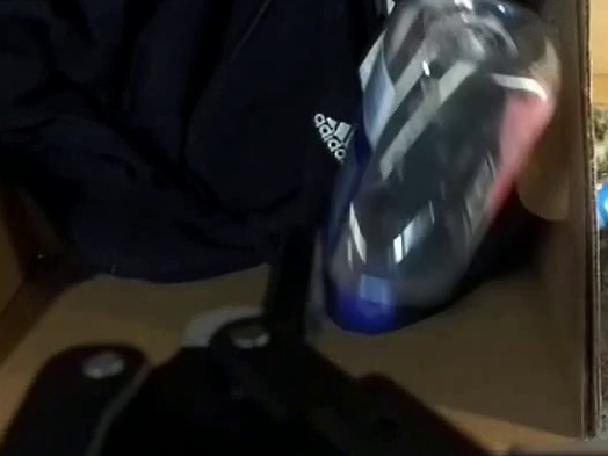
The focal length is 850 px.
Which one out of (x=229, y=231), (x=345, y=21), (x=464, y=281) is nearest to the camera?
(x=345, y=21)

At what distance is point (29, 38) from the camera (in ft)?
1.581

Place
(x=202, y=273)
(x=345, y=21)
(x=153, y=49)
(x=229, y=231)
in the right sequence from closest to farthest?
(x=345, y=21), (x=153, y=49), (x=229, y=231), (x=202, y=273)

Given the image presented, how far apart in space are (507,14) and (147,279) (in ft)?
1.160

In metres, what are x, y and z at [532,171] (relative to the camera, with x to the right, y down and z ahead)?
(0.114, -0.028, 0.414)

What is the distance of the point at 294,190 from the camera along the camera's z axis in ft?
1.599

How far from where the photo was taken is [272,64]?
1.519 ft

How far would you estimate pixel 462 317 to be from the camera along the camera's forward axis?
21.44 inches

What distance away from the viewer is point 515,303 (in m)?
0.541

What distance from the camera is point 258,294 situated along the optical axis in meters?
0.607

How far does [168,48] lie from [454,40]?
0.161 m

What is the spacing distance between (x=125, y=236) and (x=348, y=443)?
1.756 ft

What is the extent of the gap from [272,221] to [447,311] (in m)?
0.134

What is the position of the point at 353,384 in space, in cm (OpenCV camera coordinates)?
(0.6, 1.8, 10.1)

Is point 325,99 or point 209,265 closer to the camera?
point 325,99

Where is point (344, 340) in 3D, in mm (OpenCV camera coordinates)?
(26, 71, 545)

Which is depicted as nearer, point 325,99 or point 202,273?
point 325,99

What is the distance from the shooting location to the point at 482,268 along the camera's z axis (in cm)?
50.4

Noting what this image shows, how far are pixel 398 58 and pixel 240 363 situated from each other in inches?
12.86

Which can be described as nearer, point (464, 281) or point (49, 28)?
point (49, 28)

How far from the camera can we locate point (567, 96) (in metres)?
0.362

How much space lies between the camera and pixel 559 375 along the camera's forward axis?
46.8 centimetres

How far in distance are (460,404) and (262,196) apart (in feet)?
0.540
